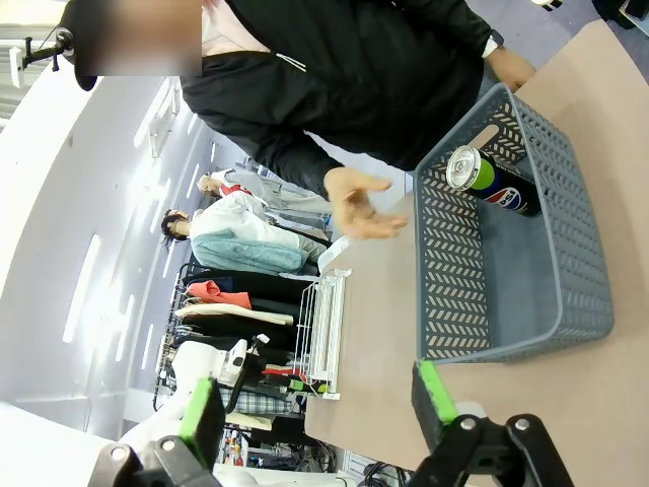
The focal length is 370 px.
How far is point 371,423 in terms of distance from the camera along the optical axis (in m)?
0.748

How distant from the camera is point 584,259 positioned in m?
0.306

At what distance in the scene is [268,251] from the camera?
1.784 m

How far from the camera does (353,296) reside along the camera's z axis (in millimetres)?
1044

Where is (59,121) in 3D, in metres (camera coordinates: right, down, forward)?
(-1.816, -0.884, 1.930)

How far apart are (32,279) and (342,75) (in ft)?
8.574

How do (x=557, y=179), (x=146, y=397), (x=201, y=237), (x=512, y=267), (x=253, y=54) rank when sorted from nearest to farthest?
(x=557, y=179), (x=512, y=267), (x=253, y=54), (x=201, y=237), (x=146, y=397)

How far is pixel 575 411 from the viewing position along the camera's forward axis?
315 mm

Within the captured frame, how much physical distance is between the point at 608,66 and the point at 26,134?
2.653 meters

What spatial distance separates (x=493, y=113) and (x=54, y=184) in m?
2.758

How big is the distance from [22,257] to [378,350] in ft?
7.948

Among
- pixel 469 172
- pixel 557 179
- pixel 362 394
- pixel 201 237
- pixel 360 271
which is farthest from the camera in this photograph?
pixel 201 237

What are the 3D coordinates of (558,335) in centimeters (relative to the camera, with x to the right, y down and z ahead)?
(21.1, 7.6, 28.0)

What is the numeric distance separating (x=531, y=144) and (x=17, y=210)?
2.581 metres

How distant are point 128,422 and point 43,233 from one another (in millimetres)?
2992

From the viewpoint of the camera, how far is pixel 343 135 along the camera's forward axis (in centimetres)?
73.3

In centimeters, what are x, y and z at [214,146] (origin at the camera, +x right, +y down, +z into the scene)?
(-169.6, -159.3, 530.4)

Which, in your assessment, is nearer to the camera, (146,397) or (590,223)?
(590,223)

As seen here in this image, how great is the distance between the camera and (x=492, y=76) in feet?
2.151

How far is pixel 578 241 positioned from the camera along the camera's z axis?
312mm

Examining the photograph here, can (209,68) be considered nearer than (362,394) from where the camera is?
Yes

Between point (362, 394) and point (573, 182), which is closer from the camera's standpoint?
point (573, 182)

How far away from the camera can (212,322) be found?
172.6 cm
